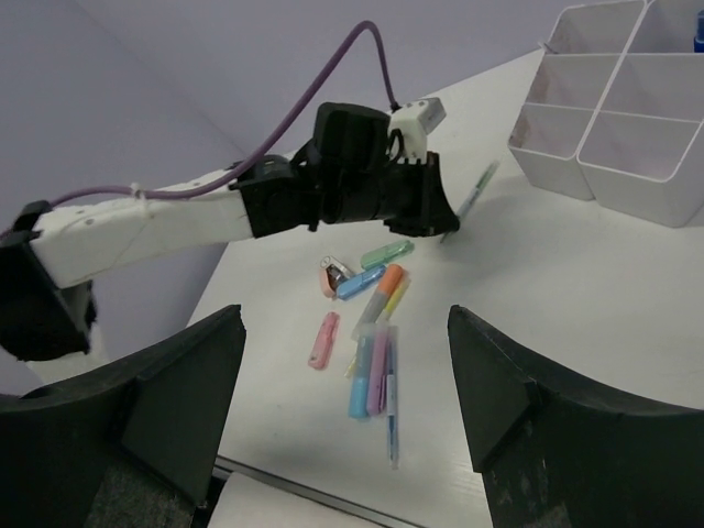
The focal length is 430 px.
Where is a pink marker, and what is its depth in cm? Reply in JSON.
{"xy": [321, 351], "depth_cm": 59.5}
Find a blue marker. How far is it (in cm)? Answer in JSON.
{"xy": [355, 285], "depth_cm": 62.6}
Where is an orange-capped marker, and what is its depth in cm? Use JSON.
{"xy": [392, 277], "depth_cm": 58.2}
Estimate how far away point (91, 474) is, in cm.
6.7
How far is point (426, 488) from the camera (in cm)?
41.5
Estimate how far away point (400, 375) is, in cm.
50.5
